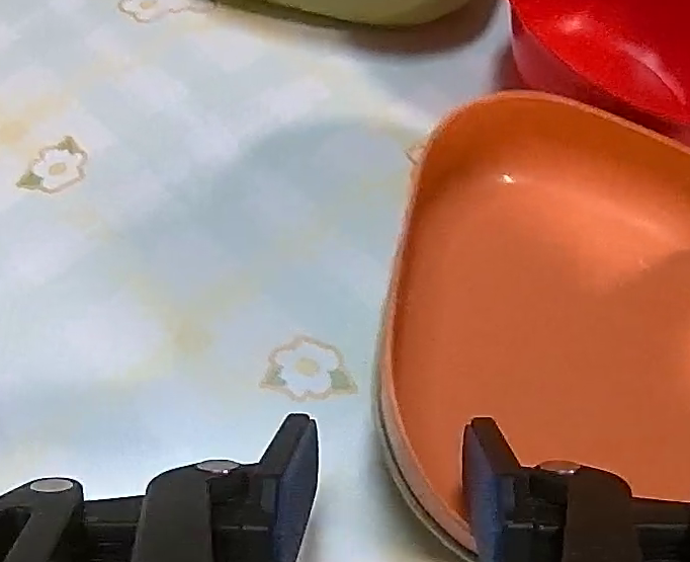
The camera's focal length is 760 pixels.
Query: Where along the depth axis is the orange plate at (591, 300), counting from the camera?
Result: The orange plate at (591, 300) sits about 22.2 centimeters away.
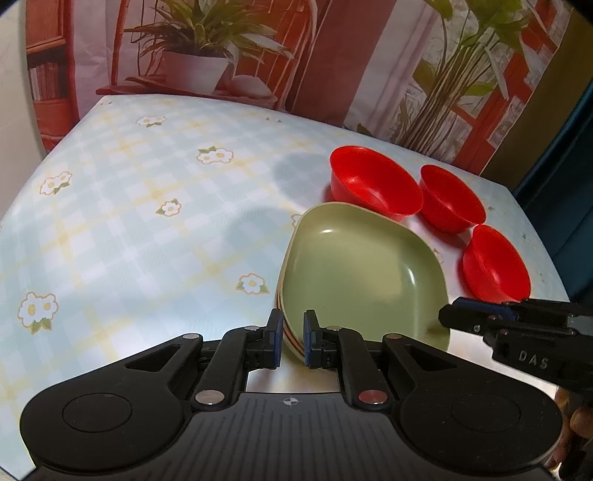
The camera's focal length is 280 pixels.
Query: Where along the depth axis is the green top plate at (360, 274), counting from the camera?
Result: The green top plate at (360, 274) sits about 23.3 centimeters away.
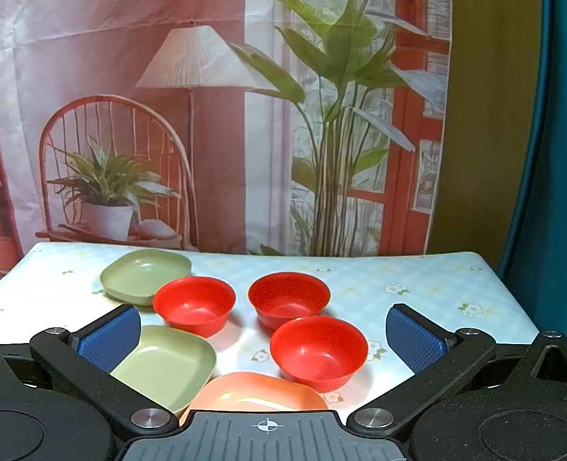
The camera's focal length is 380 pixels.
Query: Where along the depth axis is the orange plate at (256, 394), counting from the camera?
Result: The orange plate at (256, 394) sits about 40.7 centimeters away.
